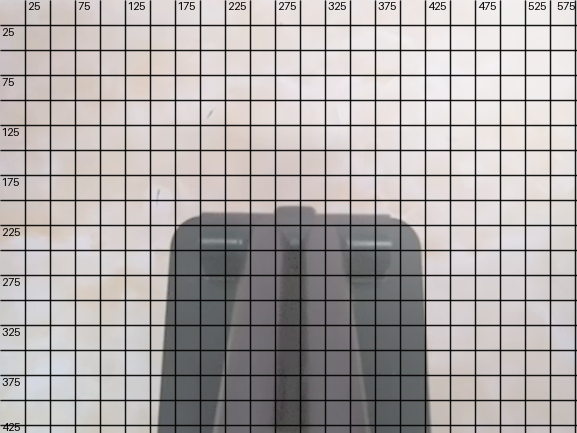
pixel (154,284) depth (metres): 0.24
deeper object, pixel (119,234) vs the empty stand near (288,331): pixel (119,234)
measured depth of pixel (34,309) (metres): 0.23
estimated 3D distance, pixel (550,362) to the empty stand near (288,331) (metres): 0.17
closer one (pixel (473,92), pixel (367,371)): pixel (367,371)
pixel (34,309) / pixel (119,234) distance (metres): 0.04
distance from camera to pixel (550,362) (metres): 0.24
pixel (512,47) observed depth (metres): 0.31
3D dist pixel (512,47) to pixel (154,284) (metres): 0.22
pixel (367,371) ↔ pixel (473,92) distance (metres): 0.19
